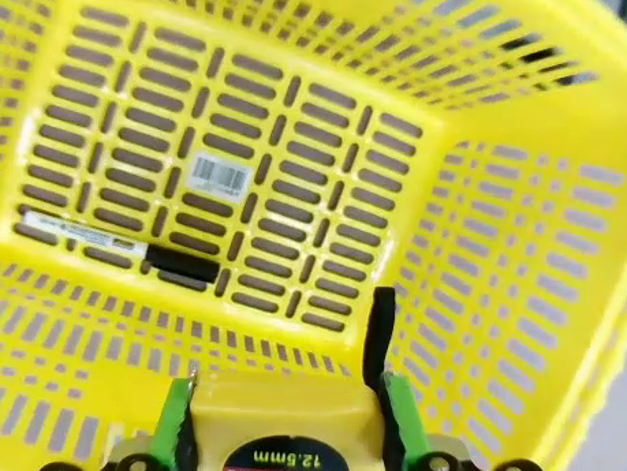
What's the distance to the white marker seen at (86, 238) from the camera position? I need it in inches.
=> 12.0 inches
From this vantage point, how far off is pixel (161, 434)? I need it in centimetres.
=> 10.9 centimetres
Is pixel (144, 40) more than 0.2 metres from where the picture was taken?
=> Yes
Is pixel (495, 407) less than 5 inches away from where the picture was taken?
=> No
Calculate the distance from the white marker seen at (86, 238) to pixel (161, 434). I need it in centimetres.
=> 23.1 centimetres
